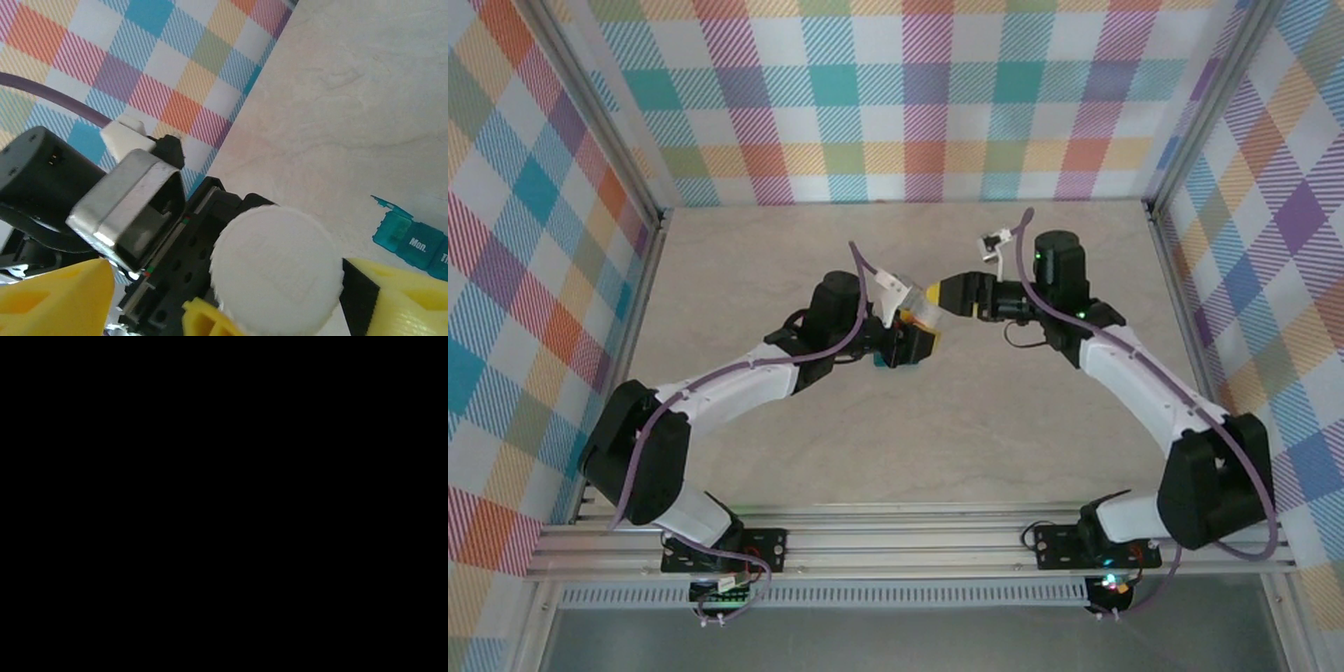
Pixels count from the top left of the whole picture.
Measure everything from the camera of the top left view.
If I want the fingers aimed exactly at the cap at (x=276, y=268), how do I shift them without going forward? right: 0.6 inches, up: 0.4 inches
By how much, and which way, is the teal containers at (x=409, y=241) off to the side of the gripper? right: 7.0 inches
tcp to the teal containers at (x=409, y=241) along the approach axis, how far 5.4 inches
